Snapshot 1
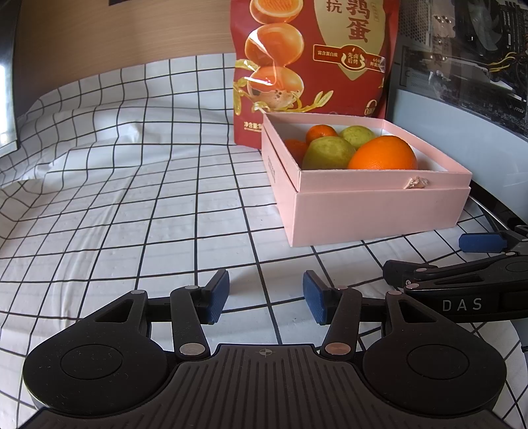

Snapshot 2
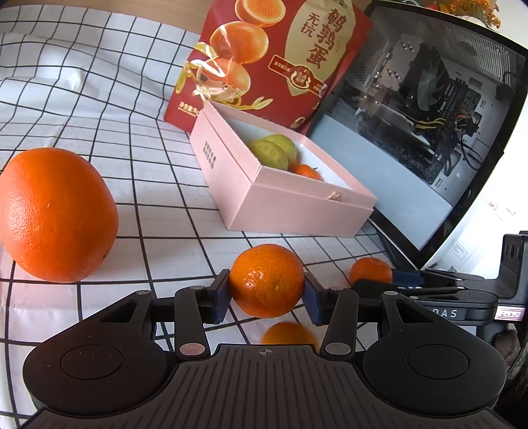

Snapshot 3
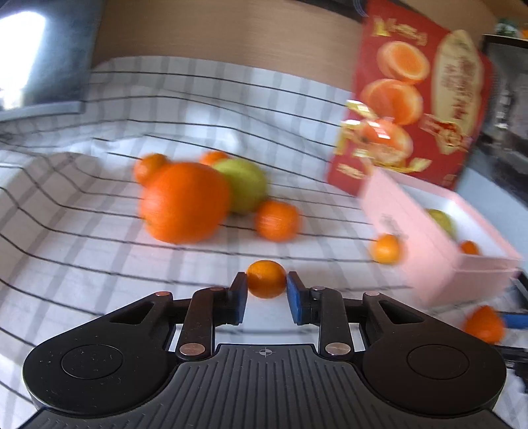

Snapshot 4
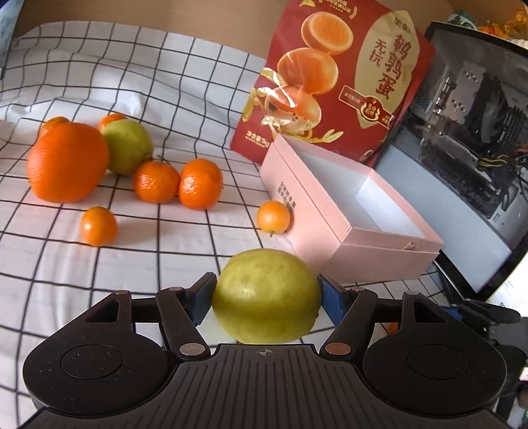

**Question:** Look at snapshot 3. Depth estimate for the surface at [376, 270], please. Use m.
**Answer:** 0.23 m

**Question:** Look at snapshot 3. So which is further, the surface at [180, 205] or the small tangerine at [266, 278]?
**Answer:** The surface at [180, 205]

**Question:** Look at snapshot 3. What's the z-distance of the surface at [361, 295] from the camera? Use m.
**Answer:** 0.20 m

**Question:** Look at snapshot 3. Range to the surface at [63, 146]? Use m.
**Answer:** 0.28 m

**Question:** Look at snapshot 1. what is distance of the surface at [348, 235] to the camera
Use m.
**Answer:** 0.20 m

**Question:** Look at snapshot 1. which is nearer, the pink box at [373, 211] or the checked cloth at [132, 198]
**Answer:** The pink box

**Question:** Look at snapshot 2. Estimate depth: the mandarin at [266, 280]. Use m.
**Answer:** 0.12 m

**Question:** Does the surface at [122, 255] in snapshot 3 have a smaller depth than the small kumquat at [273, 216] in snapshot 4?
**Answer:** Yes

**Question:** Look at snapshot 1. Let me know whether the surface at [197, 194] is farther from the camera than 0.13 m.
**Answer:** Yes

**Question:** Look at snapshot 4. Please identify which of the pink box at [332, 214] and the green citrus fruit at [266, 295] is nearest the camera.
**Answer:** The green citrus fruit

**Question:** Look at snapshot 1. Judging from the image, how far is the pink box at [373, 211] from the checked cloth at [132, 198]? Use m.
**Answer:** 0.26 m

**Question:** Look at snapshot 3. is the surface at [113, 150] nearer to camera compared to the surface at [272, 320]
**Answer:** No

